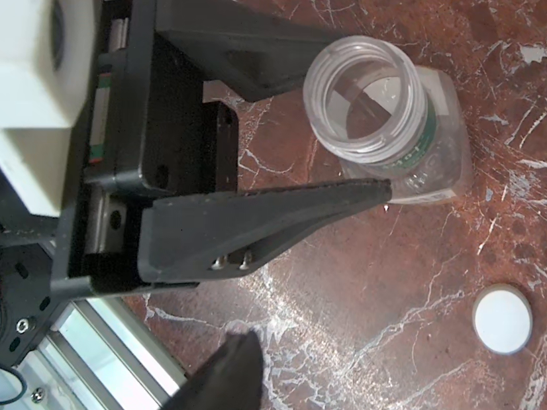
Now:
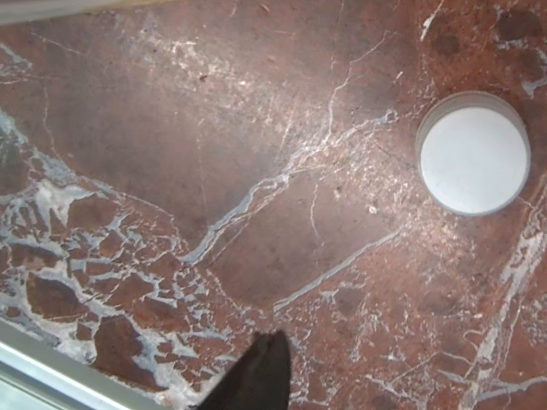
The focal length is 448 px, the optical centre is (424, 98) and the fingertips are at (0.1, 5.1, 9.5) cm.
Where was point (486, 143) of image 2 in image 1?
[509, 311]
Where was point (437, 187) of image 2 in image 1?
[482, 336]
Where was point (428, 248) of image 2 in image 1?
[476, 381]
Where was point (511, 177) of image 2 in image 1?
[522, 332]
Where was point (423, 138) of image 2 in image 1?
[476, 307]
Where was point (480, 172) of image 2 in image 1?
[505, 328]
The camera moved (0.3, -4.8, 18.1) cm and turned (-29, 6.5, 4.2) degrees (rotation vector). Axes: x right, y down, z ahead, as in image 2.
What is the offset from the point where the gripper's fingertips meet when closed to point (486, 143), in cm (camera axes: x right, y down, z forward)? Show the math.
In image 1: (509, 311)
Lens distortion: small, but non-square pixels can throw off triangulation
Depth by eye ≈ 15.3 cm
Right of the camera = (x - centre x) · depth / focal length = (486 - 424) · 15.3 / 448 = 2.1 cm
Down from the camera = (y - centre y) · depth / focal length = (143 - 98) · 15.3 / 448 = 1.5 cm
Offset = (right, down, depth) - fingertips = (2.1, 1.5, 15.3) - (0.1, 5.1, 9.5) = (2.0, -3.6, 5.8) cm
Between the fingers? no
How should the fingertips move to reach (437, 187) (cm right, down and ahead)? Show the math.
In image 1: (482, 336)
Lens distortion: small, but non-square pixels can throw off triangulation
Depth by eye ≈ 15.7 cm
Right of the camera ≈ 0.4 cm
Down from the camera ≈ 2.9 cm
Offset = (right, down, depth) - fingertips = (0.4, 2.9, 15.7) - (0.1, 5.1, 9.5) = (0.3, -2.2, 6.2) cm
Between the fingers? no
